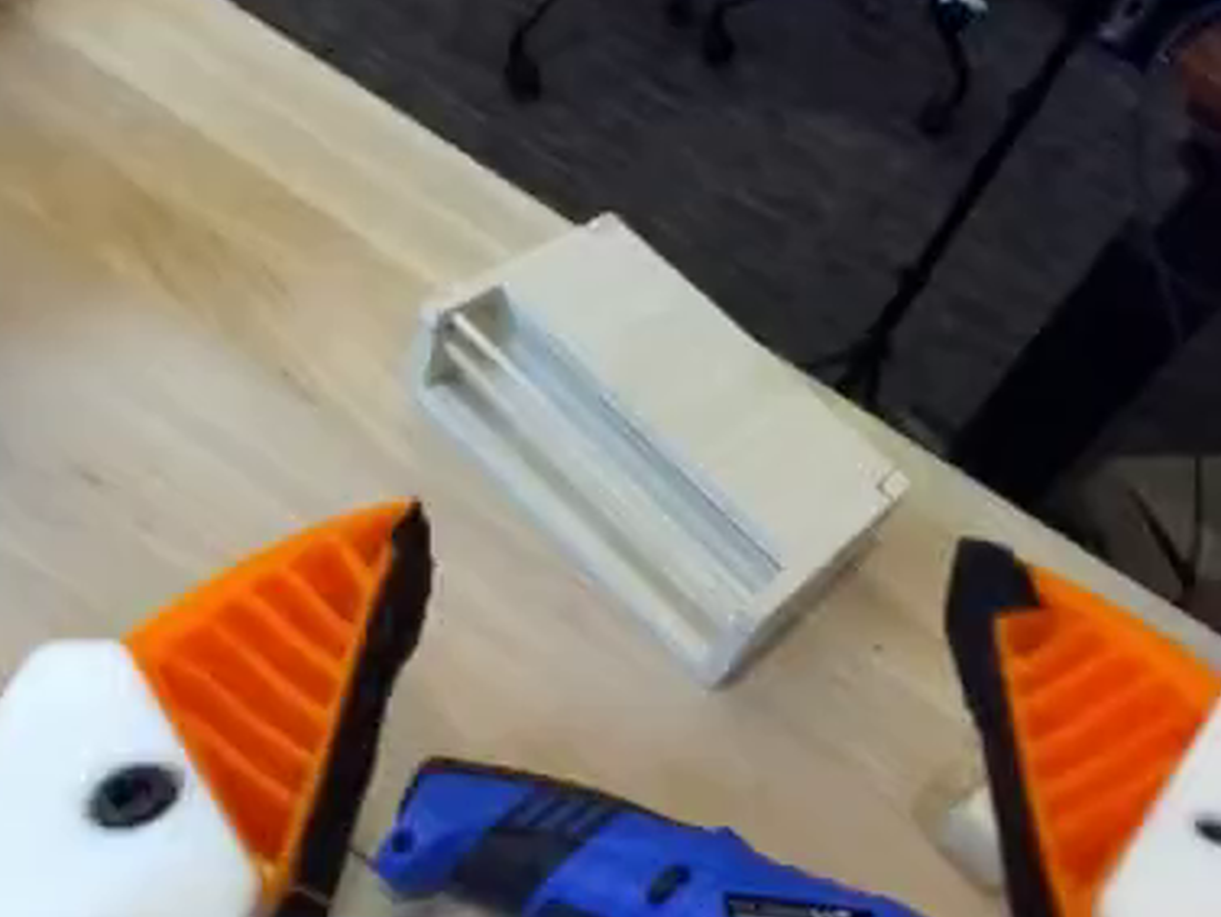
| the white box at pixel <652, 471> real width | 12 centimeters |
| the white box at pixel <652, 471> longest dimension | 19 centimeters |
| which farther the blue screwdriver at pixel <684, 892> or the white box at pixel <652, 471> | The white box |
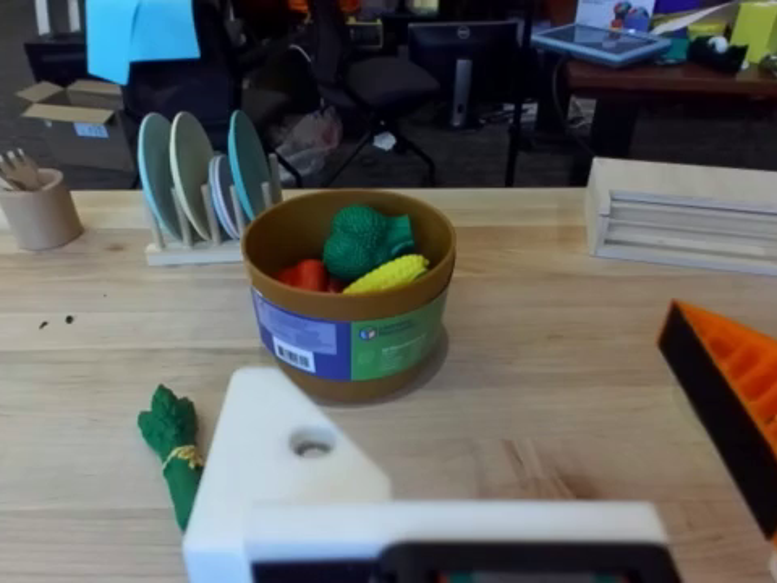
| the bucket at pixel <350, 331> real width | 12 centimeters |
